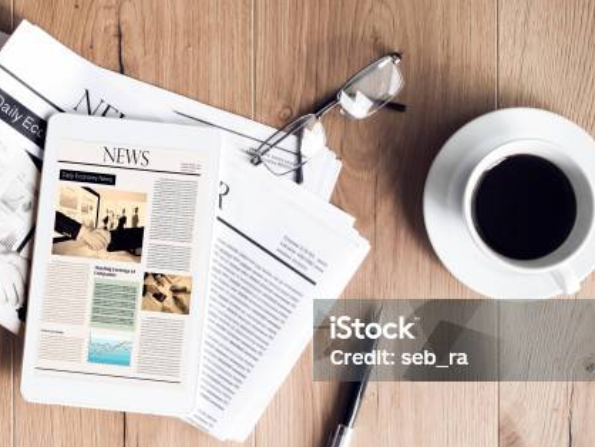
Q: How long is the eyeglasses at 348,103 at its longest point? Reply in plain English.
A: 12.7 cm, roughly.
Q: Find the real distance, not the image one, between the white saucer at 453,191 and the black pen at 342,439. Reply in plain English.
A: It's about 19.9 cm.
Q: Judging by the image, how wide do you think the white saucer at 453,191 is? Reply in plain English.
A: It's about 13.7 cm across.
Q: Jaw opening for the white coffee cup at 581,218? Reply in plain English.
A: 9.0 cm, roughly.
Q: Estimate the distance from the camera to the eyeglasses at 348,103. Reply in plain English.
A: Its depth is about 83.2 cm.
